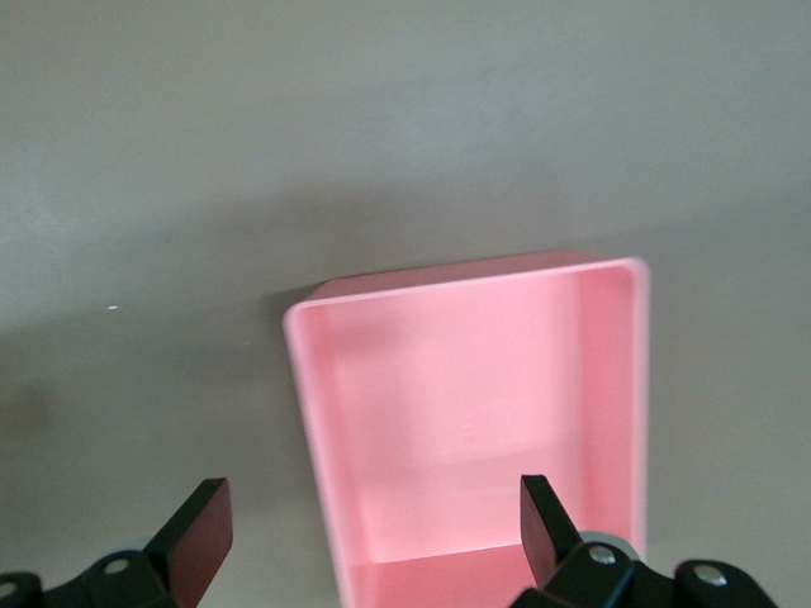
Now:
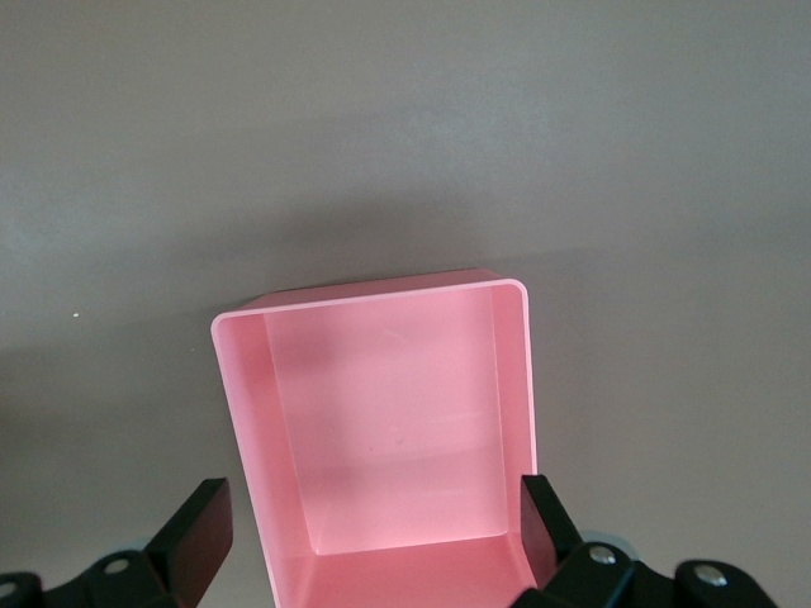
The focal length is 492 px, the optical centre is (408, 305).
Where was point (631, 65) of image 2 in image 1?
[746, 16]
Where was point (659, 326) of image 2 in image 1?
[755, 310]
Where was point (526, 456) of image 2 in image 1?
[622, 454]
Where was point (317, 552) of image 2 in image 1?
[376, 559]
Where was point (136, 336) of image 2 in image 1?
[180, 330]
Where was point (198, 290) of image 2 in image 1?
[251, 278]
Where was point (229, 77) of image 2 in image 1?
[290, 33]
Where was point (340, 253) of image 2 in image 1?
[411, 235]
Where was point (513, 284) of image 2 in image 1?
[624, 265]
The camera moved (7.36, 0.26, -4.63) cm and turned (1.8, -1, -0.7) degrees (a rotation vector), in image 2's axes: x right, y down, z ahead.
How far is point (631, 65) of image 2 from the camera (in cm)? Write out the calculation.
Same point in image 1: (746, 16)
Lens distortion: small
With the camera's turn undone = (746, 16) rotated by (-1.8, 1, 0.7) degrees = (756, 37)
Disparity in x = 756 - 631 = 125 px
Pixels from centre = 756 - 408 = 348 px
Depth = (focal length * move right - pixels from centre * move ahead) / disparity = (492 * 7.36 - 348 * (-4.63)) / 125 = (3621.12 - (-1611.24)) / 125 = 5232.36 / 125 = 41.9 cm
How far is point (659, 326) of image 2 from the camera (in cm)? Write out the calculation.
Same point in image 1: (755, 310)
Lens distortion: small
With the camera's turn undone = (755, 310) rotated by (-1.8, 1, 0.7) degrees = (768, 330)
Disparity in x = 768 - 659 = 109 px
Pixels from centre = 768 - 408 = 360 px
Depth = (focal length * move right - pixels from centre * move ahead) / disparity = (492 * 7.36 - 360 * (-4.63)) / 109 = (3621.12 - (-1666.8)) / 109 = 5287.92 / 109 = 48.5 cm
